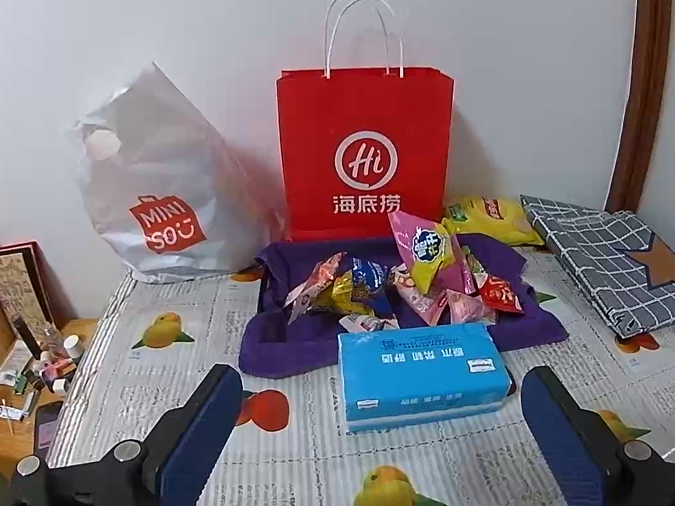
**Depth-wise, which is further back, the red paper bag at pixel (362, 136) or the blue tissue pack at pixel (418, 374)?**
The red paper bag

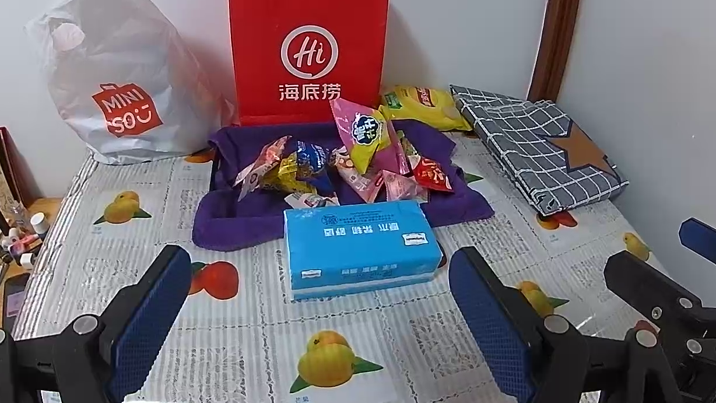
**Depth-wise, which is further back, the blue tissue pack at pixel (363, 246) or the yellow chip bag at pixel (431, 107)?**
The yellow chip bag

